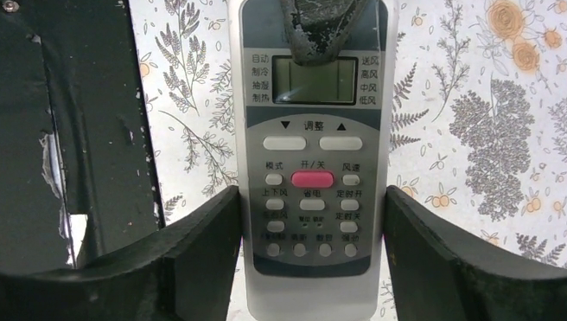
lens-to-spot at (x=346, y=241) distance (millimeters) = 139
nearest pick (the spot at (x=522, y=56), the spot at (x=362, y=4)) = spot at (x=362, y=4)
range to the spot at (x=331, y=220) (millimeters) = 135
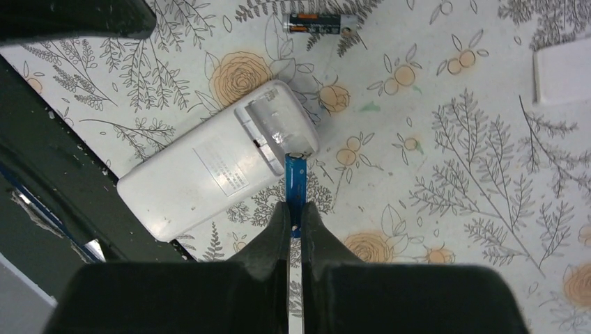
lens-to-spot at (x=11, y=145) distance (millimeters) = 209
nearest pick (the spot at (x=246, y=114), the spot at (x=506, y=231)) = spot at (x=246, y=114)
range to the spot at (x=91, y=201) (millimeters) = 220
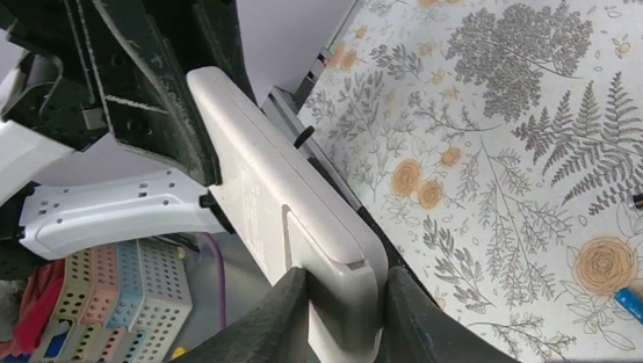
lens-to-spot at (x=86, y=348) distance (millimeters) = 754
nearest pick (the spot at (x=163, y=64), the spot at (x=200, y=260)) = spot at (x=163, y=64)
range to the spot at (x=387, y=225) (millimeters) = 499
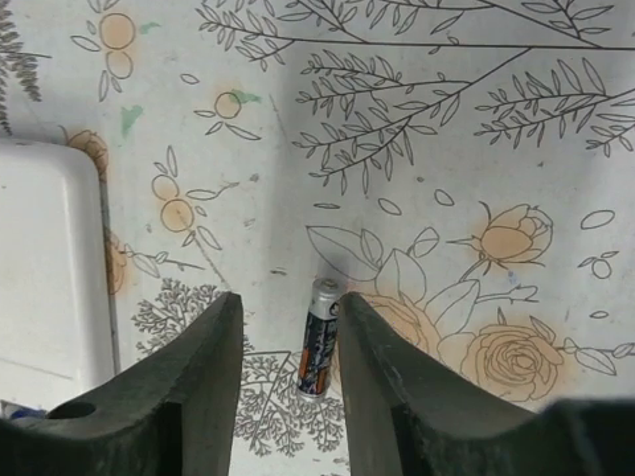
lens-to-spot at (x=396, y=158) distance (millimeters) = 163
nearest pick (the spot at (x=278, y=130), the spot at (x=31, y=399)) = spot at (x=278, y=130)
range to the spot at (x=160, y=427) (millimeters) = 66
